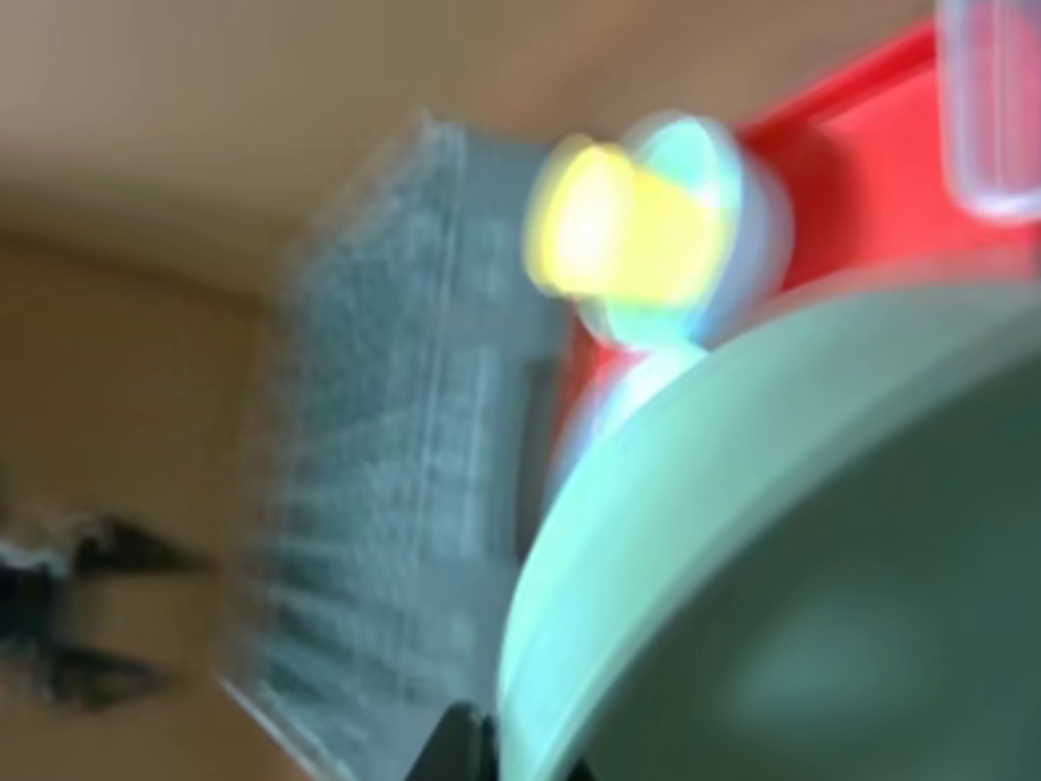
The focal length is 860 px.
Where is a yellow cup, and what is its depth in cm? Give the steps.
Position in the image: (622, 232)
Edges: (608, 300), (644, 169)
Span in the image = √((644 − 608)² + (300 − 169)²) = 136 px
Actual span ≈ 6.1 cm
Distance = focal length × actual span ÷ span in the image = 860 × 6.1 ÷ 136 = 38.6 cm
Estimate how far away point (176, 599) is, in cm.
77.2
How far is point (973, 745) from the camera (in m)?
0.134
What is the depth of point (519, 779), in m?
0.068
